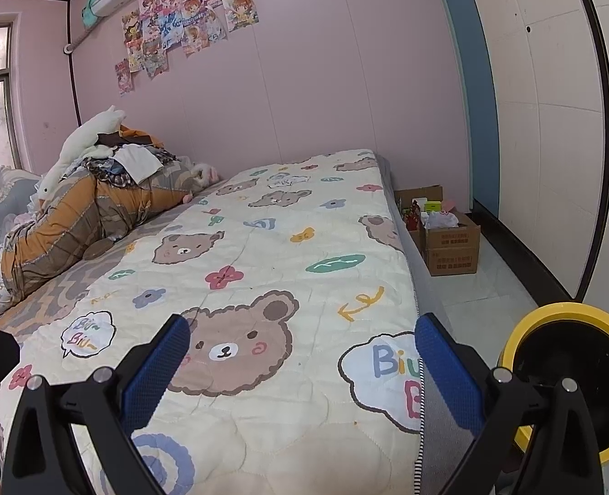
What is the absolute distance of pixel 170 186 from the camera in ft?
4.486

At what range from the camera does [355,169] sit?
1.171 metres

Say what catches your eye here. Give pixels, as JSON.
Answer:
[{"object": "yellow-rimmed bin", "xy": [580, 373]}]

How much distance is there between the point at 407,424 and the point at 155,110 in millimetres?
2200

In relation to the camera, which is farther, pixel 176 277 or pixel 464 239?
pixel 464 239

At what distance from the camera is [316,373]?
29.6 centimetres

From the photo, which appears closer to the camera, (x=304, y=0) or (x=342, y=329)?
(x=342, y=329)

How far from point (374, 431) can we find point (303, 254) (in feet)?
1.315

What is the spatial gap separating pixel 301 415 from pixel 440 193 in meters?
1.733

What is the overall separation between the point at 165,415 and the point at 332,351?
22.4 cm

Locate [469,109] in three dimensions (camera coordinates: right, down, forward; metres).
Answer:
(1.003, -0.828, 1.329)

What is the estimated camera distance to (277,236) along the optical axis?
68.9 centimetres

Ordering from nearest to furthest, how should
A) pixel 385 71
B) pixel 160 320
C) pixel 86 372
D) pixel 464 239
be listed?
pixel 86 372
pixel 160 320
pixel 464 239
pixel 385 71

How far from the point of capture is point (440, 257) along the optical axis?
1256 mm

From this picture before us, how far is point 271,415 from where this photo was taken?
256 mm

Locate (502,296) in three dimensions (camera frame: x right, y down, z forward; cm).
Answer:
(91.5, 23.6, 104.7)

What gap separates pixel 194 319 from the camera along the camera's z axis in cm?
44.5

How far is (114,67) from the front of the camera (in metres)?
1.498
